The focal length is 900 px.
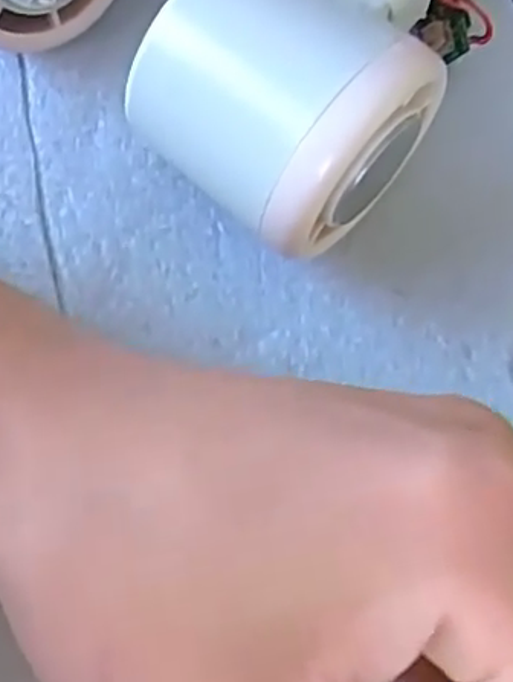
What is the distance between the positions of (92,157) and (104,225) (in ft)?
0.07

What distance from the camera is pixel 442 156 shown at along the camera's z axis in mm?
236

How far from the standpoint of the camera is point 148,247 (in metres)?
0.22

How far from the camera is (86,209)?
8.68 inches

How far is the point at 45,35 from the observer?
8.99 inches

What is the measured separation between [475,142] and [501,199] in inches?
0.68

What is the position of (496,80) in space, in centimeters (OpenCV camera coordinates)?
(6.7, -7.3, 24.6)

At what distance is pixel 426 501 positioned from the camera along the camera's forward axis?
12.3cm

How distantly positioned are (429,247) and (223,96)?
70 mm

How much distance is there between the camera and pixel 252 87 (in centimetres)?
19.3

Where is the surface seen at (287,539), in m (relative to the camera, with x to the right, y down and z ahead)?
(0.004, 0.026, 0.125)

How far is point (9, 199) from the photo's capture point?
0.22m

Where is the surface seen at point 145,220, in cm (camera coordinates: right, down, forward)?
(-2.8, -3.0, 22.1)

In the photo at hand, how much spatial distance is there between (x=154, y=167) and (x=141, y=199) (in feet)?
0.03

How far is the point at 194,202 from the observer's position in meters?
0.23

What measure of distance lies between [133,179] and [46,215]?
2.4 centimetres

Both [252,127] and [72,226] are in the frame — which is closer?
[252,127]

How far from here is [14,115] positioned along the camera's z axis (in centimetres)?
22.9

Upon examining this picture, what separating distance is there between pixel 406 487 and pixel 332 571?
1.5 centimetres
